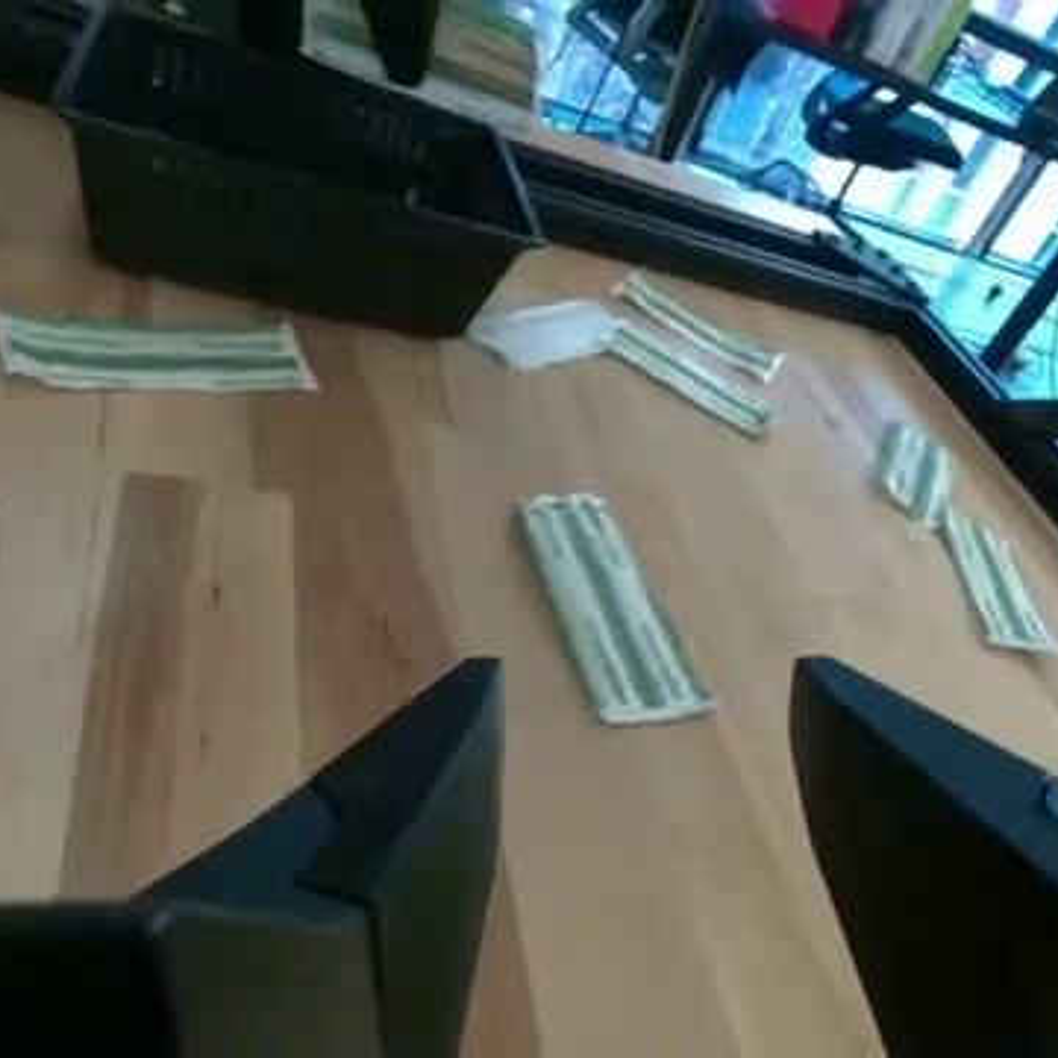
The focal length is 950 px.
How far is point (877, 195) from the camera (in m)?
3.580
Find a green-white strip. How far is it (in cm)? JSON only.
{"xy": [642, 674], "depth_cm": 27.0}
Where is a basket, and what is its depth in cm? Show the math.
Position in the image: (289, 189)
Endpoints: (75, 128), (526, 249)
Size in the image = sqrt((526 - 75)^2 + (249 - 128)^2) = 467 px
True size: about 14.2 cm
Distance from the camera = focal length * true size / size in the image = 950 * 14.2 / 467 = 28.9 cm
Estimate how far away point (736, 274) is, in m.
0.523
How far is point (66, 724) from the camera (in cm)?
19.3
